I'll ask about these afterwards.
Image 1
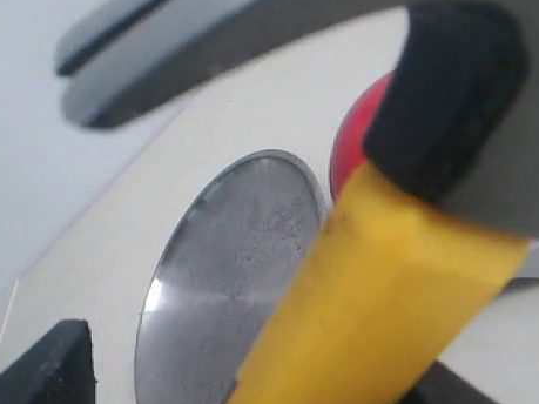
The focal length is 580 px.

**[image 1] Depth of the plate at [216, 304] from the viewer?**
39.3 cm

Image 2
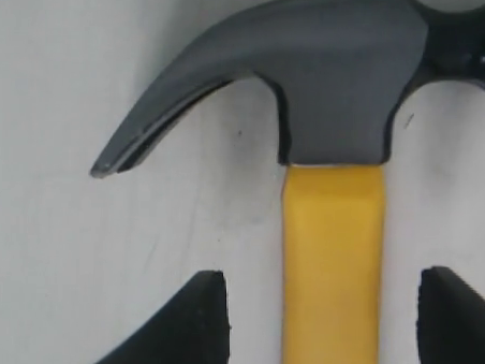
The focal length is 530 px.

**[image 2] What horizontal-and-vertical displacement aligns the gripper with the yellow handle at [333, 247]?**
0.2 cm right / 1.2 cm up

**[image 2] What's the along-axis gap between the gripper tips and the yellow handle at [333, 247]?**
0.7 cm

